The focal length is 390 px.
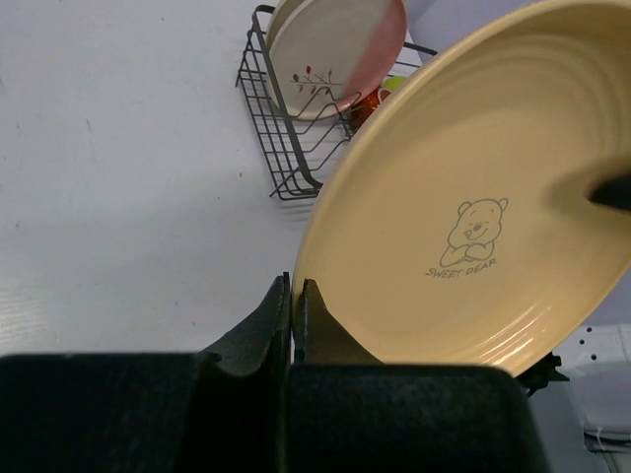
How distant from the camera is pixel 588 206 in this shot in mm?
198

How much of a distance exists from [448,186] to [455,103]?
0.037 meters

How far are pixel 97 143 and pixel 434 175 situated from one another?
1.305 ft

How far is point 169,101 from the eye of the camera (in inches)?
19.26

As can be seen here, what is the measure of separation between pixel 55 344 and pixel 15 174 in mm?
168

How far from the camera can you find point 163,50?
50.8cm

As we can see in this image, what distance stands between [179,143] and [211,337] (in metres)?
0.240

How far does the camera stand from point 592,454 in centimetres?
76.5

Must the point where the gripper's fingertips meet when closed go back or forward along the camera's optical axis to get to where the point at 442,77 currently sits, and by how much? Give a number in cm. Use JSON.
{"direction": "back", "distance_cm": 2.1}

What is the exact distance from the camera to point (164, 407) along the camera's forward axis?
0.031 meters

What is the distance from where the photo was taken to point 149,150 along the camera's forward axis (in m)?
0.454

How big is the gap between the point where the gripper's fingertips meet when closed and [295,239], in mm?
382

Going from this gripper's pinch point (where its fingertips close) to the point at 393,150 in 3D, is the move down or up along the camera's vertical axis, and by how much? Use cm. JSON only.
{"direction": "up", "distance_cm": 5.1}

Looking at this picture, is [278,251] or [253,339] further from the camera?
[278,251]

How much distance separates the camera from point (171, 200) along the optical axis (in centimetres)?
44.9

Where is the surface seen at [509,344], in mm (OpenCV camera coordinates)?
(116, 63, 228)

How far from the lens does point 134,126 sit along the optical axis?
452 millimetres

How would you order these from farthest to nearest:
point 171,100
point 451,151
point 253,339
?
point 171,100 > point 451,151 > point 253,339

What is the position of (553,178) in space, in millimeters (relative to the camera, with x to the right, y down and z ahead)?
(116, -29, 185)

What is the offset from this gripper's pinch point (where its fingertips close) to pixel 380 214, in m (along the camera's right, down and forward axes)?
(0.033, -0.028, 0.009)

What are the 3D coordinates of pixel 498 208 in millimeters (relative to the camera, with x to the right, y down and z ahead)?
(89, -15, 185)

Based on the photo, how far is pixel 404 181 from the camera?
0.512ft

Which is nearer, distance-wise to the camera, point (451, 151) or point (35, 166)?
point (451, 151)

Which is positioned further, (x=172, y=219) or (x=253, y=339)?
(x=172, y=219)

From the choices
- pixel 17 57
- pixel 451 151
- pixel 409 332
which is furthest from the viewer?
pixel 17 57

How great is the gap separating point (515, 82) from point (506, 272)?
10.7 cm

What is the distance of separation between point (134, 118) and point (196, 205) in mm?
126
